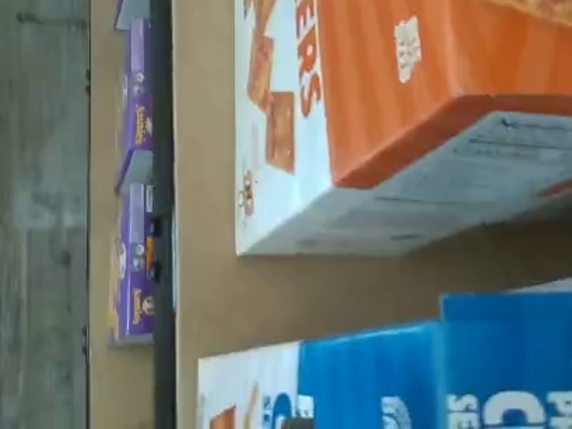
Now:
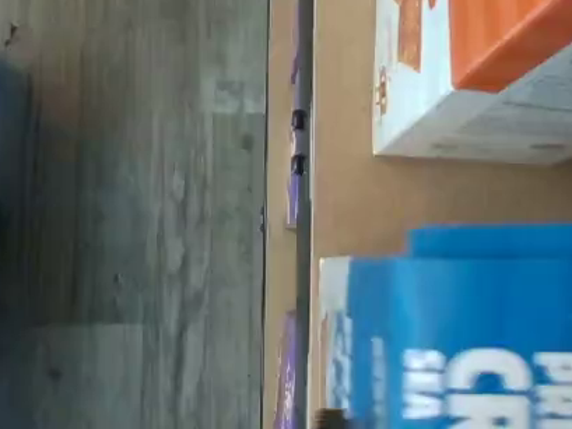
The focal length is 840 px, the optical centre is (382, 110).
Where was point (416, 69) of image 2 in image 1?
[289, 171]
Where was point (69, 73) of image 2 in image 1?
out of view
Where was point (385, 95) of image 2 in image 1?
[251, 197]
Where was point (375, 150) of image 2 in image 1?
[239, 250]
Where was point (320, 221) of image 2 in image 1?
[188, 324]
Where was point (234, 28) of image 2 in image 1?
[51, 139]
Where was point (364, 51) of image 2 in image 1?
[225, 157]
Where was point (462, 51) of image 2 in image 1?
[342, 153]
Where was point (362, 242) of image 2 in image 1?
[230, 342]
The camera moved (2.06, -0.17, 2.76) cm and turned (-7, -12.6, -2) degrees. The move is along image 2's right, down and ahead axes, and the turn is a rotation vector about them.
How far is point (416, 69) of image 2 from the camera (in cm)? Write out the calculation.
Match in image 1: (289, 171)
Lens distortion: small
With the camera's turn undone = (289, 171) rotated by (7, 12.6, 2) degrees = (474, 68)
Parallax in x = 474 - 416 = 58 px
Pixels from centre = 474 - 382 = 92 px
Depth = (focal length * move right - pixels from centre * move ahead) / parallax = (840 * 2.06 - 92 * 2.76) / 58 = (1730.4 - 253.92) / 58 = 1476.48 / 58 = 25.5 cm
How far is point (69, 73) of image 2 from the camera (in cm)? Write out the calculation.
Match in image 1: out of view, so can't triangulate
Depth by eye ~ 102.4 cm
